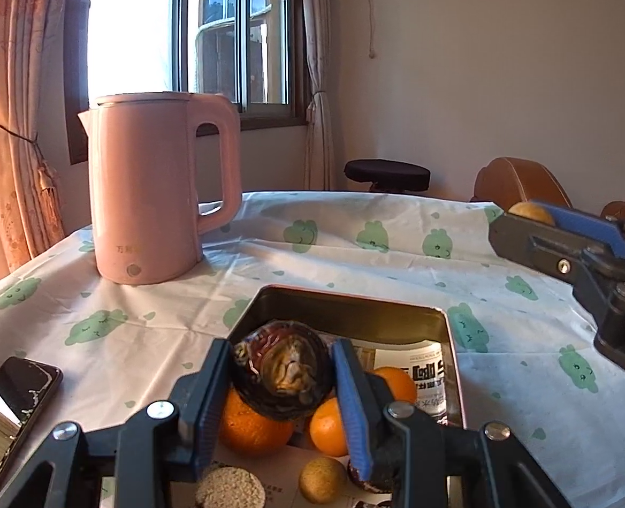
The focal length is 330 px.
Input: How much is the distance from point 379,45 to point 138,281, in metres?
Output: roughly 2.588 metres
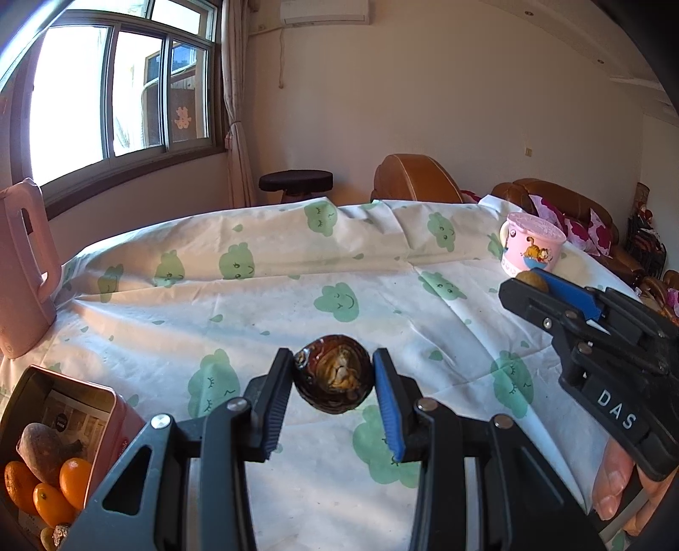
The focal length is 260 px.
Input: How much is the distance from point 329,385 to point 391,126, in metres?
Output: roughly 2.430 metres
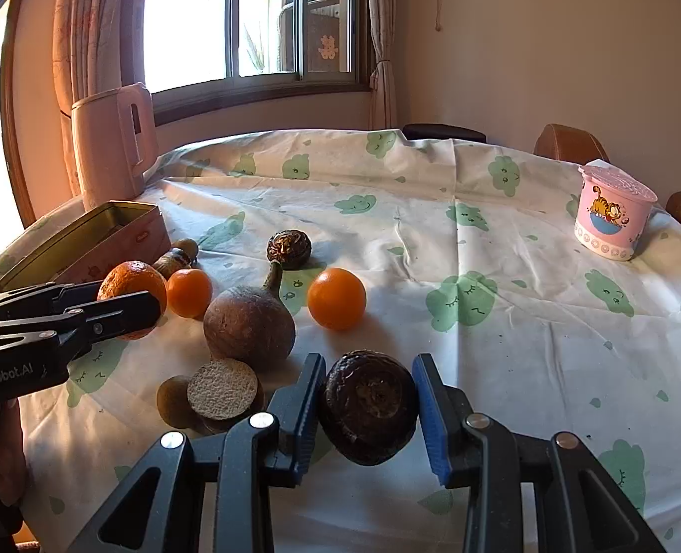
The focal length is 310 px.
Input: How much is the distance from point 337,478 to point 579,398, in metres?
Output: roughly 0.138 metres
